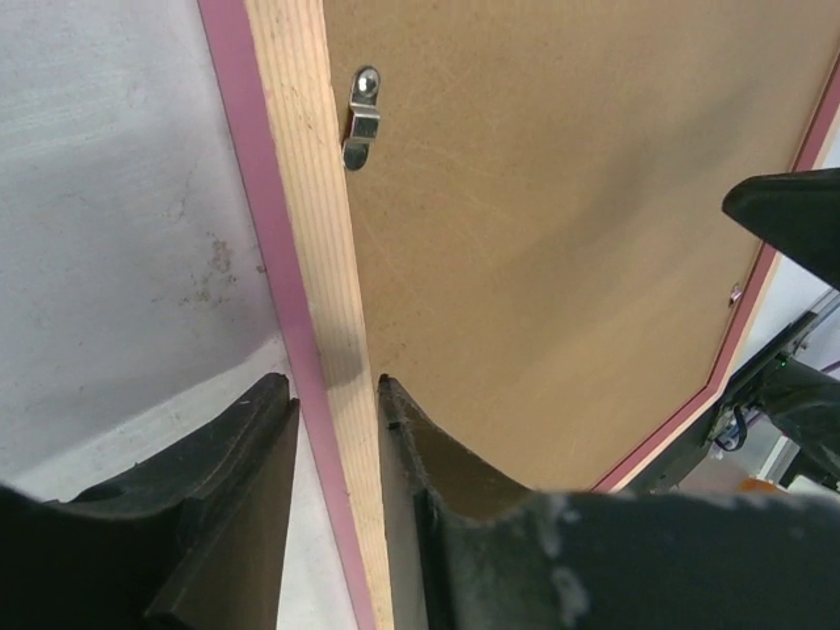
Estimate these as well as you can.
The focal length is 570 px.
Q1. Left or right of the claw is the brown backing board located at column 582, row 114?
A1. Right

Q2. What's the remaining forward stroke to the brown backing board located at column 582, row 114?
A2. 3.7 in

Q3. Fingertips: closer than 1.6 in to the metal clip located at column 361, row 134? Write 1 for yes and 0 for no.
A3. 0

